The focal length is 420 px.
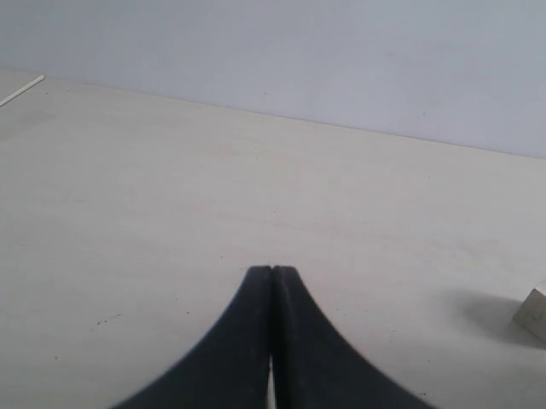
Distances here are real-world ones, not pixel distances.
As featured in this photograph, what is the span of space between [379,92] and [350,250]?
1.041 feet

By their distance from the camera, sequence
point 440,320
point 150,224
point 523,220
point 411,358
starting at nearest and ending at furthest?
point 411,358, point 440,320, point 150,224, point 523,220

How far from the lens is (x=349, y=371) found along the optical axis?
0.068m

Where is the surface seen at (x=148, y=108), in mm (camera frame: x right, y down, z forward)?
(-183, -115, 630)

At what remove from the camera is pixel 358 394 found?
6.1 centimetres

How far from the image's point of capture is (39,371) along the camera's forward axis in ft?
0.909

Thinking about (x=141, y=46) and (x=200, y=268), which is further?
(x=141, y=46)

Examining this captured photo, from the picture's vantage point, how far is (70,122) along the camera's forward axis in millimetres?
558

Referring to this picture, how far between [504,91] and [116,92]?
59.3 cm

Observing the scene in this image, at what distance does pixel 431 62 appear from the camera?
62.0cm

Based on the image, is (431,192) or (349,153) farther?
(349,153)

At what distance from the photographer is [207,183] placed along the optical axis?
0.489 m

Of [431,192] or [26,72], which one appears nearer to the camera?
[431,192]

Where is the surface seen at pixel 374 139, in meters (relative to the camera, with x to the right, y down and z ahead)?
(0.162, -0.073, 0.661)

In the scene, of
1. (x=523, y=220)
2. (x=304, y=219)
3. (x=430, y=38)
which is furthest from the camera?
(x=430, y=38)

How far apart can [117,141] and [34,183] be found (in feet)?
0.396

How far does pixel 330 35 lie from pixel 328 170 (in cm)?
20.2

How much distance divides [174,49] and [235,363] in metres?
0.620

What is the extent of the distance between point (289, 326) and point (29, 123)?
0.562m

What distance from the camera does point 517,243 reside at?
486 mm

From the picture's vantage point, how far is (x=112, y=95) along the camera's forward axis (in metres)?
0.650

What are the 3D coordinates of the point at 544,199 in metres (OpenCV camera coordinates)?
(0.374, 0.019, 0.581)

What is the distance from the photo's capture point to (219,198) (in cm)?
46.9
